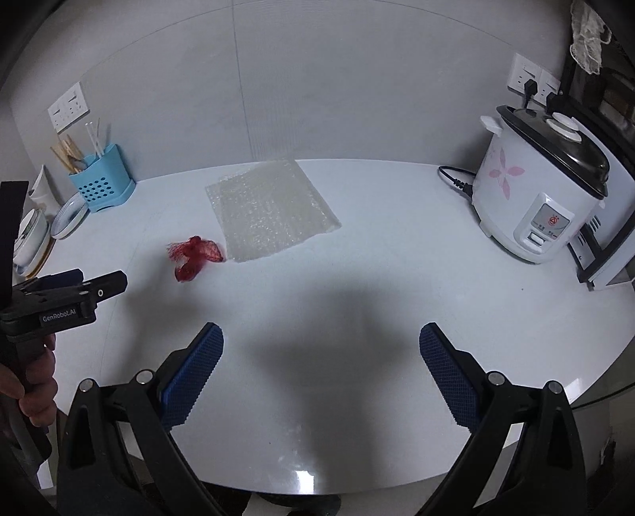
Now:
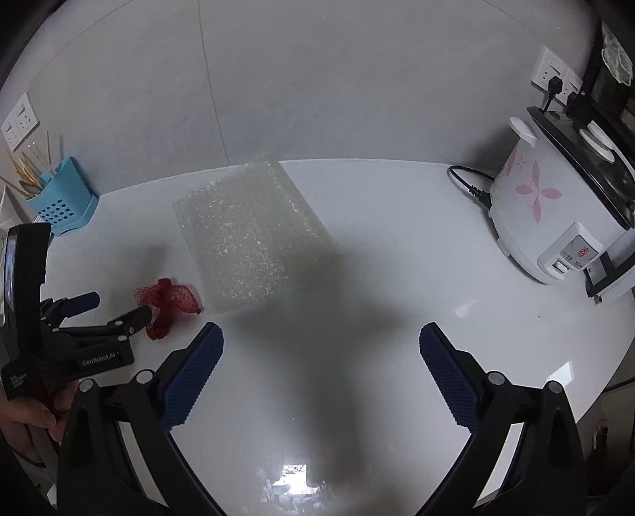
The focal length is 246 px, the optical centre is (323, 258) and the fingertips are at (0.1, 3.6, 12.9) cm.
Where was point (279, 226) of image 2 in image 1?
[292, 205]
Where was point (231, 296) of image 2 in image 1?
[250, 250]
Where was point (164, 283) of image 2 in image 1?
[195, 240]
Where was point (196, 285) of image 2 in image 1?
[221, 242]
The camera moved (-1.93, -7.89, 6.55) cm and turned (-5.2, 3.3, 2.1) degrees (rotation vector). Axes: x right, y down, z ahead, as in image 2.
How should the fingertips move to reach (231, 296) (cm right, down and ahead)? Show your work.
Same point in image 1: (250, 250)
Lens distortion: small
With the camera's turn undone = (250, 250) rotated by (5.2, -3.3, -2.1) degrees = (233, 230)
Parallax in y = 230 - 296 = -66 px
Pixels from centre = 230 - 258 = -28 px
Depth = (focal length * move down - pixels from centre * move ahead) / parallax = (246 * (-7.89) - (-28) * 6.55) / (-66) = (-1940.94 - (-183.4)) / (-66) = -1757.54 / (-66) = 26.6 cm
Right of the camera ~ -10.5 cm
Down from the camera ~ 4.3 cm
From the fingertips = (right, down, depth) - fingertips = (-10.5, 4.3, 26.6) - (0.1, 3.6, 12.9) = (-10.6, 0.7, 13.7) cm
Between the fingers? no
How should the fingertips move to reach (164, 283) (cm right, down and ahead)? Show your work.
Same point in image 1: (195, 240)
Lens distortion: too large to triangulate
Depth by eye ~ 24.4 cm
Right of the camera ~ -18.6 cm
Down from the camera ~ 3.0 cm
From the fingertips = (right, down, depth) - fingertips = (-18.6, 3.0, 24.4) - (0.1, 3.6, 12.9) = (-18.7, -0.6, 11.5) cm
Between the fingers? no
